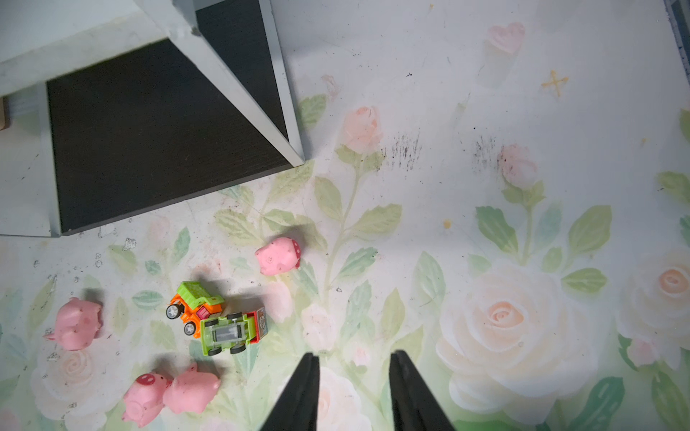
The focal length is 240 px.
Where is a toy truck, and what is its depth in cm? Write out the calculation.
Position in the image: (192, 306)
Edges: (174, 297), (207, 318)
Span in pixels = √((207 - 174)² + (318 - 297)²) = 39 px
Actual span ≈ 3.9 cm
Depth = focal length × actual span / span in pixels = 240 × 3.9 / 39 = 24.0 cm
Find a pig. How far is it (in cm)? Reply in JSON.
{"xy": [77, 324], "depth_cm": 24.5}
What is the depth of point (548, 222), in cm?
23.5
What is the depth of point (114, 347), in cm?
26.4
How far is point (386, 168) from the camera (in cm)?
25.5
